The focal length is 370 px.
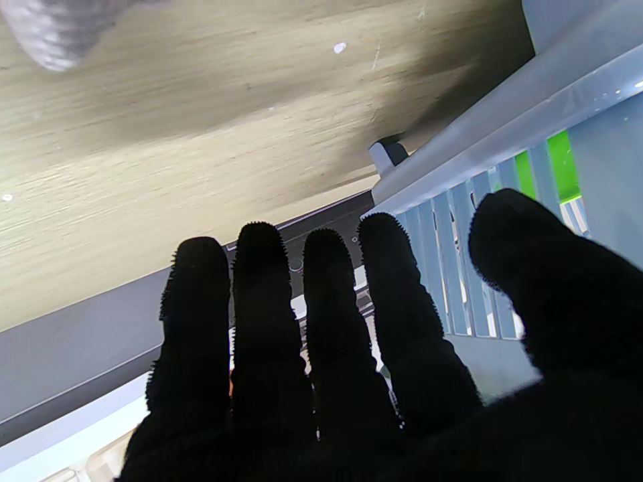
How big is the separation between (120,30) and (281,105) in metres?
0.089

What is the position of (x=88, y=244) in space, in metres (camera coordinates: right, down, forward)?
(-0.162, 0.002, 0.260)

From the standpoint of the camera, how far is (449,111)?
0.326 metres

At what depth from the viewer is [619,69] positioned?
121mm

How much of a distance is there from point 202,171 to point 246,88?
78 mm

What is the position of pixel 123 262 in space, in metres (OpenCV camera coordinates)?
(-0.187, 0.020, 0.353)

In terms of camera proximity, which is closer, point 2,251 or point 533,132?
point 533,132

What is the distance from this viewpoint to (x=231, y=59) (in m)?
0.135

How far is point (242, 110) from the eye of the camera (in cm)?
17.3

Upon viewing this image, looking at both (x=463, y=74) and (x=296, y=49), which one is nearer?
(x=296, y=49)

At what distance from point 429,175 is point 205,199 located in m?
0.163

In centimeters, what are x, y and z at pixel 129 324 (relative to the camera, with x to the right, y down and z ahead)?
(-25.8, 11.2, 50.1)

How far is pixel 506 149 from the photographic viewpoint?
168 millimetres

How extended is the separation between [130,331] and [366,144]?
404 mm

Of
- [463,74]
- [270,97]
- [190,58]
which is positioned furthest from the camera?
[463,74]

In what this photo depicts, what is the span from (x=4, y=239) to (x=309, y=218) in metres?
0.402

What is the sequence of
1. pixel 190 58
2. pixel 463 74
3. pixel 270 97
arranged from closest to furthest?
pixel 190 58, pixel 270 97, pixel 463 74

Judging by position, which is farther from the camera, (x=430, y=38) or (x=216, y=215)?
(x=216, y=215)

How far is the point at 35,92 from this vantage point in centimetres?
11.2

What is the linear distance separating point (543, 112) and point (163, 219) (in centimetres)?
24.9

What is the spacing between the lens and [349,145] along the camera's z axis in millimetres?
298

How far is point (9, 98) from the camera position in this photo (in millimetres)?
110

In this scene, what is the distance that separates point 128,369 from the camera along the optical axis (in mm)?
492
